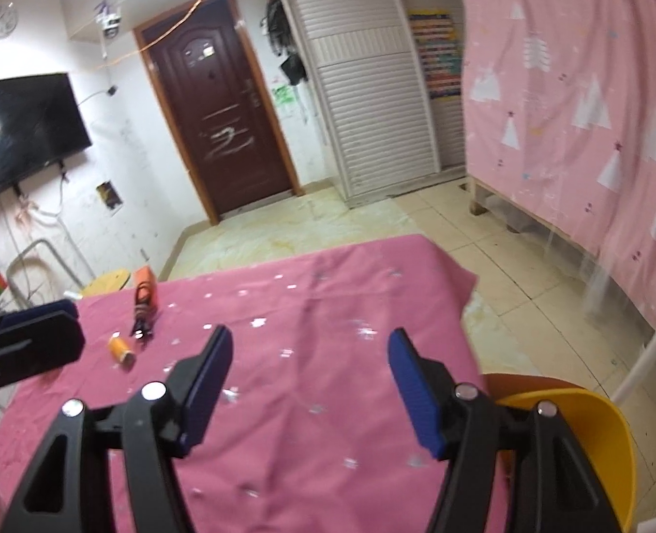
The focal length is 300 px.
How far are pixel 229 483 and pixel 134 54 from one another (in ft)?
9.560

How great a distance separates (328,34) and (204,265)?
72.08 inches

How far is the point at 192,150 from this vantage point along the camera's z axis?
230.5 centimetres

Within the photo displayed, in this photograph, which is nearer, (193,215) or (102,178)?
(102,178)

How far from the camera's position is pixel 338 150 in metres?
1.910

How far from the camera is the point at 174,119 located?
6.841 feet

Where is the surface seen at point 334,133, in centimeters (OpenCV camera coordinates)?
(4.9, -88.1, 183.9)

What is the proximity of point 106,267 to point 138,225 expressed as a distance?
0.566m

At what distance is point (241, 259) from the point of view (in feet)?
6.539

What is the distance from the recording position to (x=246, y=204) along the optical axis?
2677 millimetres

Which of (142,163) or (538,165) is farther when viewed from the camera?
(142,163)

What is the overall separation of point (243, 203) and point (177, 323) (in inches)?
100.03

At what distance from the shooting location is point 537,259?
3.998 ft

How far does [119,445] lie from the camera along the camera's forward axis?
5.8cm

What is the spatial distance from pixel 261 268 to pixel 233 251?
6.185ft

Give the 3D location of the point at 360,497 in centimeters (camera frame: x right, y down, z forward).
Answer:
(2.0, 12.5, 12.5)

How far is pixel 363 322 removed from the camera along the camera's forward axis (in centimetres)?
23.4

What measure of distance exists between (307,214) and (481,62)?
1639 millimetres

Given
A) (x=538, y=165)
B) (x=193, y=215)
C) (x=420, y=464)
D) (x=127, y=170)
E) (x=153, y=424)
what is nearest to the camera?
(x=153, y=424)

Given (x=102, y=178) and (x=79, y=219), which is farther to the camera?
(x=102, y=178)

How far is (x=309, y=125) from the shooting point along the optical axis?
7.670 ft

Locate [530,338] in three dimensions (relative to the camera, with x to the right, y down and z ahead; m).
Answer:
(0.779, 0.275, 0.927)

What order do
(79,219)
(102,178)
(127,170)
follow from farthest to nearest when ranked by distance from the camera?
(127,170), (102,178), (79,219)
